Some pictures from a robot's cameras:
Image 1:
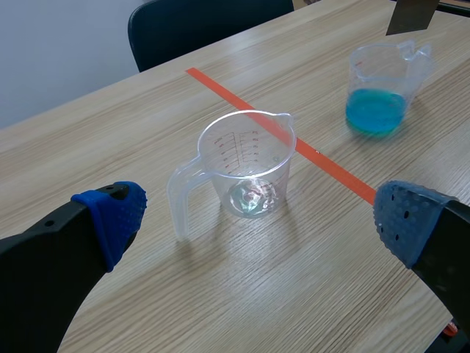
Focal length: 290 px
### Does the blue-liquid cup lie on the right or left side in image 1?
right

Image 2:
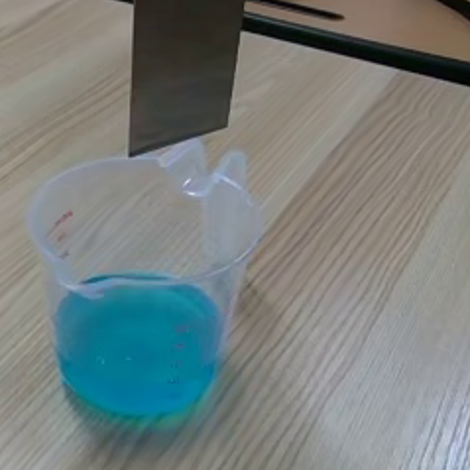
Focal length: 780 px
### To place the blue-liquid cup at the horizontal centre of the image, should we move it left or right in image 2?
right

